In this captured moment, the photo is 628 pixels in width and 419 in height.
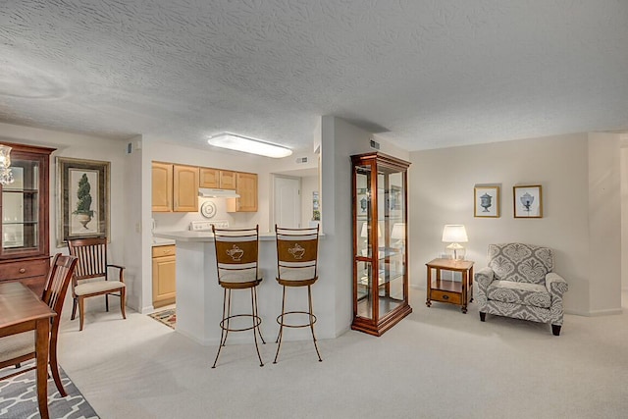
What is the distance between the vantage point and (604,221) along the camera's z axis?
404 centimetres

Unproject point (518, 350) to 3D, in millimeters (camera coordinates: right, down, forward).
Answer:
(2000, 1381, 3018)

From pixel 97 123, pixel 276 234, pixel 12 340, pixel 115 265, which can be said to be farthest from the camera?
pixel 115 265

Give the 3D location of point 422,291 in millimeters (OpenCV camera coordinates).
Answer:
(1800, 1368, 5125)

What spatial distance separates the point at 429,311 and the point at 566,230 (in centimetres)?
213

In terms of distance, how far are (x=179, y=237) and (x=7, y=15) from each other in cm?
196

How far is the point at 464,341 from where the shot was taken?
10.6 feet

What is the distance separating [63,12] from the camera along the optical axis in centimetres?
155

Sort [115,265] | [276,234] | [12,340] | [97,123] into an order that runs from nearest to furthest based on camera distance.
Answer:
[12,340]
[276,234]
[97,123]
[115,265]

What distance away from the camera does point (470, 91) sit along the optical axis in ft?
8.73

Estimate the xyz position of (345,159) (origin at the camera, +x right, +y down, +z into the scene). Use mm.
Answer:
(365, -572, 3531)

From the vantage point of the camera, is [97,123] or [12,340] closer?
[12,340]

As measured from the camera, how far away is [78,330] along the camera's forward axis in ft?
11.6

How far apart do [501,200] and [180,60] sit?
449cm

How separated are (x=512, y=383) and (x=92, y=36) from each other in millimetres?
3768

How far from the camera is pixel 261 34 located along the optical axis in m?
1.77

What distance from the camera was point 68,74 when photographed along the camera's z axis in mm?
2268

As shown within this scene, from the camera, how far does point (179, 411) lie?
2.12 meters

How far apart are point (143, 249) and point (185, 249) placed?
115 centimetres

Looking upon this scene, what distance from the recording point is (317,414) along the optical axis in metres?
2.08

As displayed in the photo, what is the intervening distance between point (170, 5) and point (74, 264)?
1.92 meters

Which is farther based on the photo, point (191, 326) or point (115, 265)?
point (115, 265)
